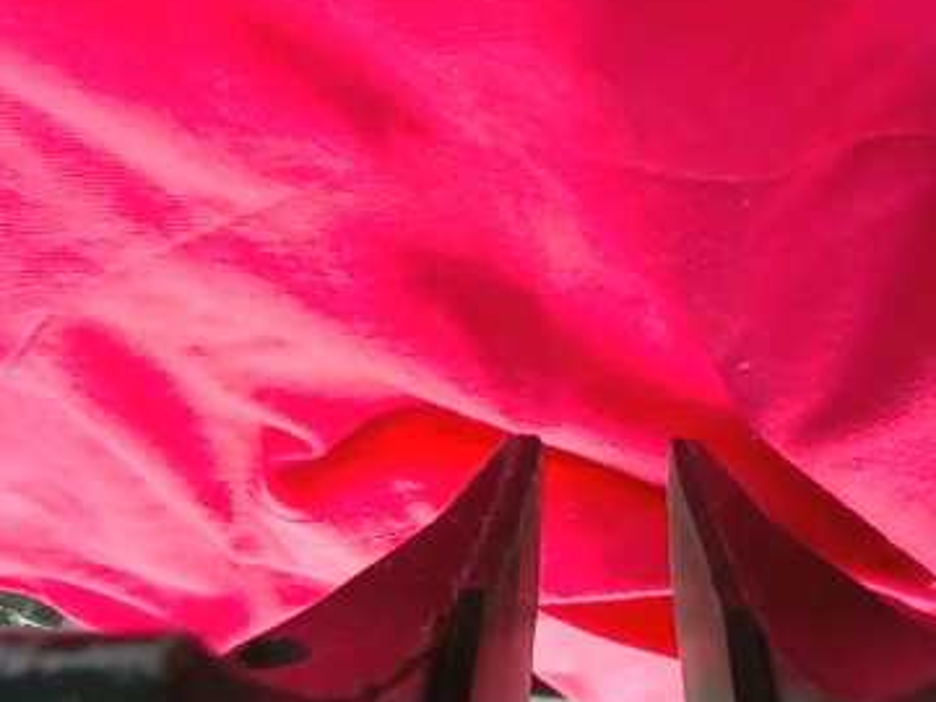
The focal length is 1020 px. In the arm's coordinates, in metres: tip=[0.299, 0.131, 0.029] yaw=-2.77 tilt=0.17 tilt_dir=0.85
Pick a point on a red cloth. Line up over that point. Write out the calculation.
Red cloth: at (895, 94)
Going straight down, the gripper lands at: (610, 406)
Gap right in the picture ~ 0.029 m
Gap up in the picture ~ 0.061 m
Picture right, in the arm's axes = (cos(yaw), sin(yaw)) = (cos(-2.77), sin(-2.77)) = (-0.932, -0.363)
Picture up, in the arm's axes = (-sin(yaw), cos(yaw)) = (0.363, -0.932)
Move = gap right * picture right + gap up * picture up = 0.029 * (-0.932, -0.363) + 0.061 * (0.363, -0.932) = (-0.005, -0.067) m
New position = tip + move = (0.299, 0.131) + (-0.005, -0.067) = (0.294, 0.064) m
Length of the move = sqrt((-0.005)**2 + (-0.067)**2) = 0.067 m
Lined up before the move (within 0.02 m)? 0.067 >= 0.02, so no
